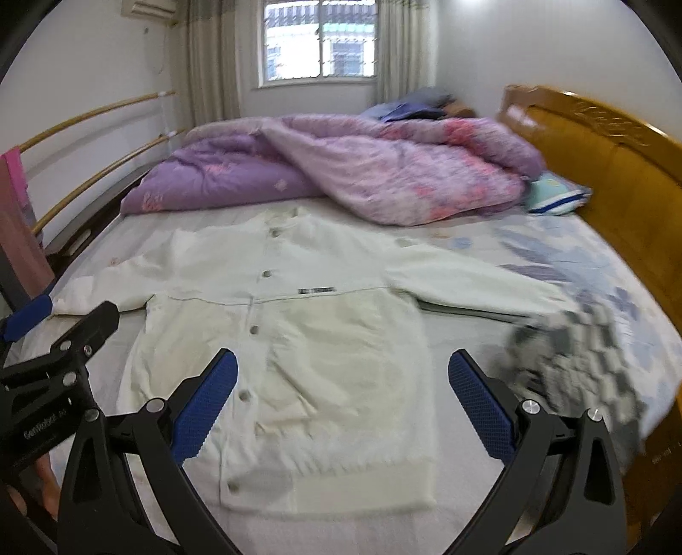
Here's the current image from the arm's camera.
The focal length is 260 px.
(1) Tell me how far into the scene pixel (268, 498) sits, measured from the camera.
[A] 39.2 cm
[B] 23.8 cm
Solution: B
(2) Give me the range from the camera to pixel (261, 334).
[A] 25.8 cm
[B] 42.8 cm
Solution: B
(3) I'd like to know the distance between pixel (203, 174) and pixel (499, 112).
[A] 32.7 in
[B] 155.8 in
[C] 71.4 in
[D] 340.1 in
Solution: C
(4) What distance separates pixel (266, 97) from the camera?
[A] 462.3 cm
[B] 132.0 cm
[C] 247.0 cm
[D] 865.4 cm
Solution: C
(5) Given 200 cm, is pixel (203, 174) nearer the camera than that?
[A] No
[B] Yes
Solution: B
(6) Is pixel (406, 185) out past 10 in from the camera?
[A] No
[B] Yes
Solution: B
